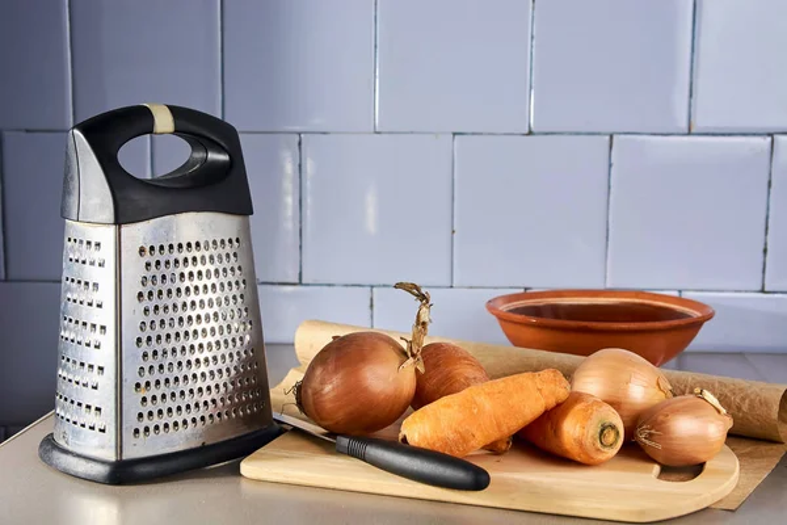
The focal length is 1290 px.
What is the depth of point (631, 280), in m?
1.129
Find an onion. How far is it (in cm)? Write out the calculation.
Position in the image: (363, 377)
Edges: (314, 420), (430, 305)
Size in the image = √((430 - 314)² + (420 - 305)²) = 163 px
Physical size ≈ 10.1 cm
Depth = focal length · physical size / size in the image = 1290 · 10.1 / 163 = 79.9 cm
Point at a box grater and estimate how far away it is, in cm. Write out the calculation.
Position in the image: (158, 306)
Edges: (155, 477), (158, 104)
Size in the image = √((158 - 155)² + (477 - 104)²) = 373 px
Physical size ≈ 22.2 cm
Depth = focal length · physical size / size in the image = 1290 · 22.2 / 373 = 76.8 cm
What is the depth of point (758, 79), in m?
1.105
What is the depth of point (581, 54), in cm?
110.9
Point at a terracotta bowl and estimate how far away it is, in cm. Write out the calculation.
Position in the image: (600, 322)
Edges: (487, 309), (702, 324)
Size in the image = √((702 - 487)² + (324 - 309)²) = 216 px
Physical size ≈ 16.2 cm
Depth = focal length · physical size / size in the image = 1290 · 16.2 / 216 = 96.8 cm
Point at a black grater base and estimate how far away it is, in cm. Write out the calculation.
Position in the image: (151, 462)
Edges: (41, 460), (282, 431)
Size in the image = √((282 - 41)² + (460 - 431)²) = 243 px
Physical size ≈ 14.5 cm
Depth = focal length · physical size / size in the image = 1290 · 14.5 / 243 = 77.0 cm
